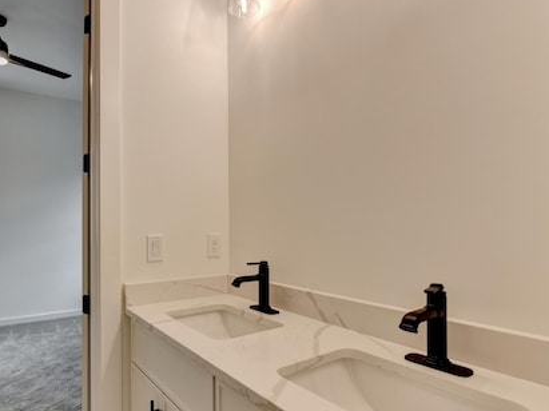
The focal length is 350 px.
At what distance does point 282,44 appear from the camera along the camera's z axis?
1526mm

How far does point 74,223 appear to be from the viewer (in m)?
4.09

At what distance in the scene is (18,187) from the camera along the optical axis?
3688mm

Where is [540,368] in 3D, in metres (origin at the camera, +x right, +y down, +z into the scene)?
(0.59, 0.37, 0.84)

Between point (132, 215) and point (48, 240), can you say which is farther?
point (48, 240)

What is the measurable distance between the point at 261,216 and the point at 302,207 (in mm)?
253

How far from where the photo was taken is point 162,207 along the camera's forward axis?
1540 mm

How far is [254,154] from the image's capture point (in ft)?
5.34

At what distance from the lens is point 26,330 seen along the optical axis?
3.43 m

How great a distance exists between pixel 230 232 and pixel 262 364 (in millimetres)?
953

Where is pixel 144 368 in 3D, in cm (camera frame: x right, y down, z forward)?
(-50, 63, 124)

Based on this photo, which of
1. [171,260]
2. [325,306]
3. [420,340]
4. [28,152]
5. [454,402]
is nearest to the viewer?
[454,402]

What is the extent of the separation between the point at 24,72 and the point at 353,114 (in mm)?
3584

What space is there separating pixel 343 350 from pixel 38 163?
4250mm

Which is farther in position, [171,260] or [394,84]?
[171,260]

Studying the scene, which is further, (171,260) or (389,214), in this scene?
(171,260)

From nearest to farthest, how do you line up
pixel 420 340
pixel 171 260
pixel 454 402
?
pixel 454 402 → pixel 420 340 → pixel 171 260

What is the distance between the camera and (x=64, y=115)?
13.4ft

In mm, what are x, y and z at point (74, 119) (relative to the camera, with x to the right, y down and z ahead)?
(-2524, -1072, 4148)

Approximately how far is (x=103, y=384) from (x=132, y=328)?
9.6 inches

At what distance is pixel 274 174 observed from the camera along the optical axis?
5.02ft

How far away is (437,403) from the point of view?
837 mm

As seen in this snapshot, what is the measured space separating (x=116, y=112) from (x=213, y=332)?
1.02 metres
